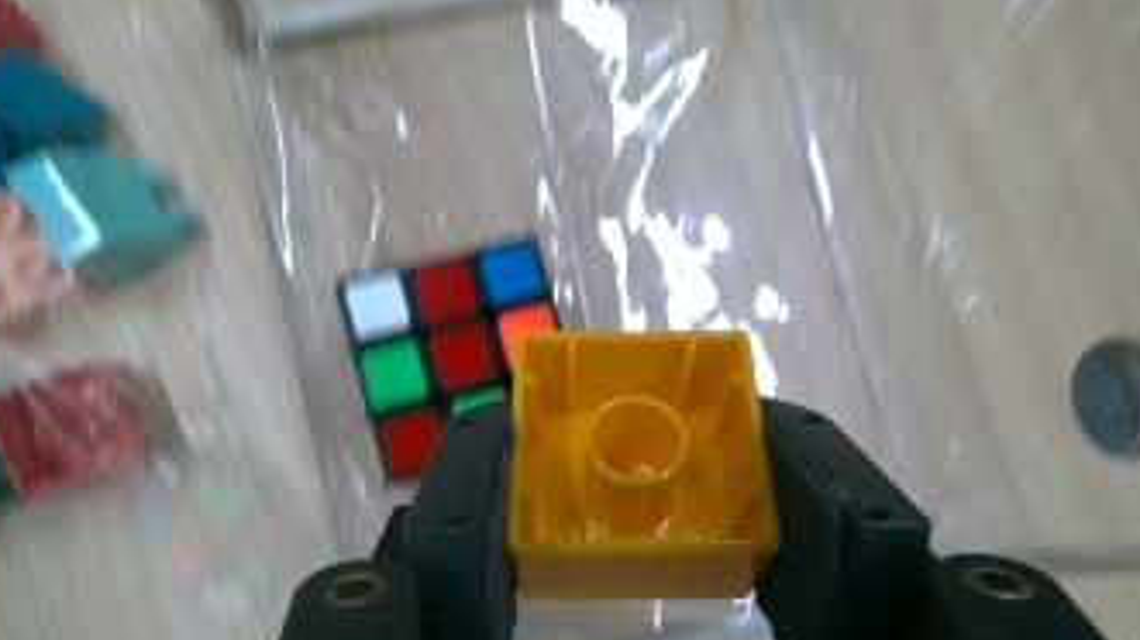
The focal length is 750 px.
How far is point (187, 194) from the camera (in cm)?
24.7
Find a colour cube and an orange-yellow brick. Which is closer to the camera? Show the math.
Colour cube: pixel (452, 349), depth ≈ 19.8 cm
Orange-yellow brick: pixel (635, 459), depth ≈ 9.9 cm
Depths: 9.9 < 19.8
Closer to the camera: orange-yellow brick
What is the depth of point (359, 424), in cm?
24.8
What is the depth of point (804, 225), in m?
0.281
